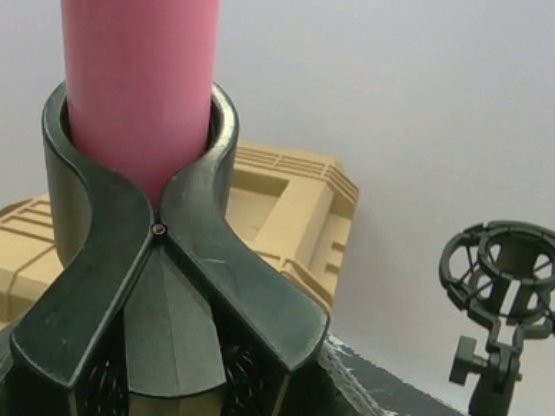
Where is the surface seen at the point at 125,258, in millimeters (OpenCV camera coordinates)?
(-27, 9, 105)

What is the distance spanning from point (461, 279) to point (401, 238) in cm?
27.8

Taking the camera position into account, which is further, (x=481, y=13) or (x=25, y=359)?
(x=481, y=13)

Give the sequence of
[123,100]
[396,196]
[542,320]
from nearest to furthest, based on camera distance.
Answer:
[123,100] → [542,320] → [396,196]

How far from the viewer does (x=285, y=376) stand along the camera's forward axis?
9.6cm

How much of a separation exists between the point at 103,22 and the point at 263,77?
0.68 meters

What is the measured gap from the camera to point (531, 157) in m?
0.61

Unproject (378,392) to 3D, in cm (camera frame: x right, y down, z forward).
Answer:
(1.4, 2.6, 8.9)

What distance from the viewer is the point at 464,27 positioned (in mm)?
626

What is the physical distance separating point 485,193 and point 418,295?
0.13 metres

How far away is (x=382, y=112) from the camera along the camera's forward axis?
0.69 metres

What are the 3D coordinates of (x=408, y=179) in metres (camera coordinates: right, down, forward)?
(0.133, -0.029, 0.685)

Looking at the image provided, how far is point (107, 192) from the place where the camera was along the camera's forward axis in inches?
4.62

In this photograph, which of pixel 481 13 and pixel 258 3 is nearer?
pixel 481 13

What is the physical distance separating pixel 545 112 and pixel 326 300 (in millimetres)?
314

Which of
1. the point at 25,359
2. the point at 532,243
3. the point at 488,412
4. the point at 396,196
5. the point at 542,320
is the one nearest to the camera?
the point at 25,359

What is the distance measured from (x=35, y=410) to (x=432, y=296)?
63.4 centimetres

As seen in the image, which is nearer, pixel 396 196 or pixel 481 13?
pixel 481 13

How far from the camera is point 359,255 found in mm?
735

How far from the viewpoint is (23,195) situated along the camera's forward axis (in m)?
0.88

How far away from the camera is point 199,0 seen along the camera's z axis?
116 millimetres

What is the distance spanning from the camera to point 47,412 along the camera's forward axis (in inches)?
3.52

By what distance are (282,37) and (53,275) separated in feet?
1.63
